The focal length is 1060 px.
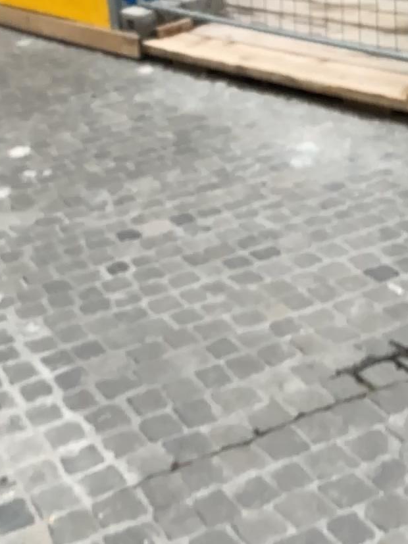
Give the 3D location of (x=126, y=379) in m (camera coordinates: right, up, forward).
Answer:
(-0.21, -0.28, 2.85)

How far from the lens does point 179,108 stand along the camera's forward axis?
15.9 feet

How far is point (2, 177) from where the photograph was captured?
4270 millimetres

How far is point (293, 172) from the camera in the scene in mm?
4049

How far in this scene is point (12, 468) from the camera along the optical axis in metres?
2.53

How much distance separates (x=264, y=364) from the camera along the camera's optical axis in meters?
2.86

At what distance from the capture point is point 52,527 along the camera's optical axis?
2.34 metres

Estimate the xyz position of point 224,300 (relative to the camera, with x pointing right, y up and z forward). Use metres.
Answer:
(0.06, -0.08, 3.19)

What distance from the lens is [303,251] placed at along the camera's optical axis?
11.3 feet

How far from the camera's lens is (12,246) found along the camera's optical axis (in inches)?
144

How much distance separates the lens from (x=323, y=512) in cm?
232
